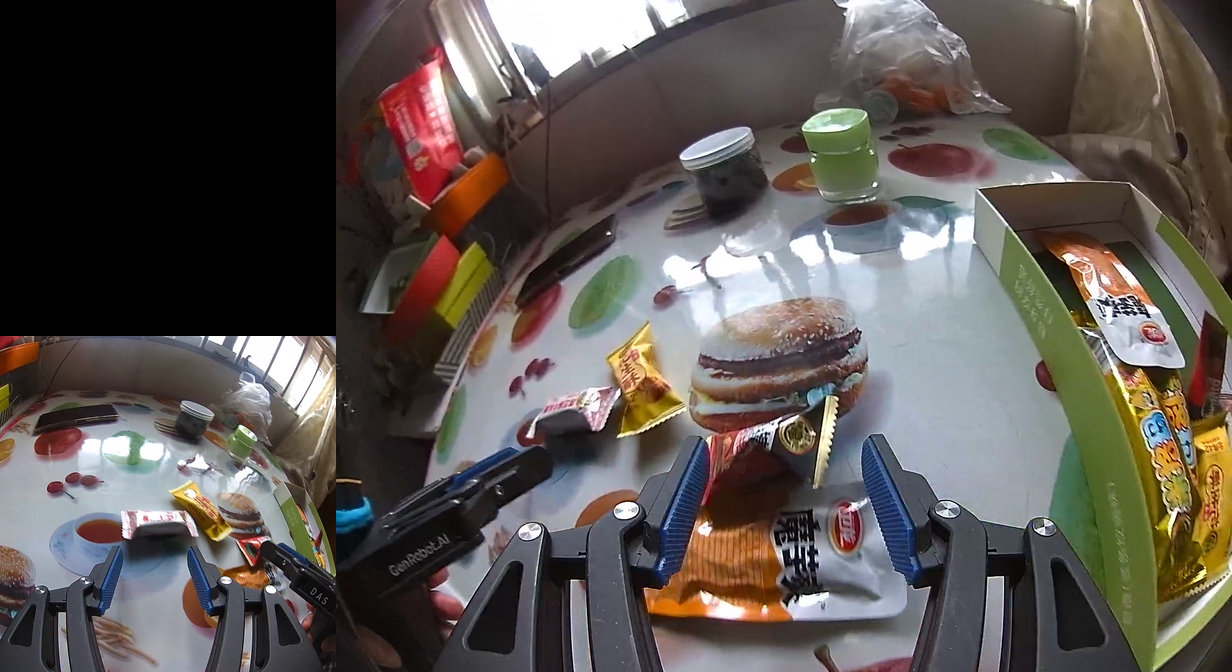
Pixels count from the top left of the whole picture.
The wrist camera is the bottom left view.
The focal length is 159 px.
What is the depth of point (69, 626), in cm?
4.3
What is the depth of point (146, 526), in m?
0.141
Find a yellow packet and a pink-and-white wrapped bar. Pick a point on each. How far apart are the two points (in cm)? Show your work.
Yellow packet: pixel (200, 510), depth ≈ 16.7 cm
Pink-and-white wrapped bar: pixel (159, 523), depth ≈ 14.4 cm
Gap in the image plane ≈ 4.7 cm
Depth gap = 16.7 - 14.4 = 2.3 cm
Total distance = √(gap in the image plane² + depth gap²) = √(4.7² + 2.3²) = 5.2 cm
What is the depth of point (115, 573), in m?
0.094
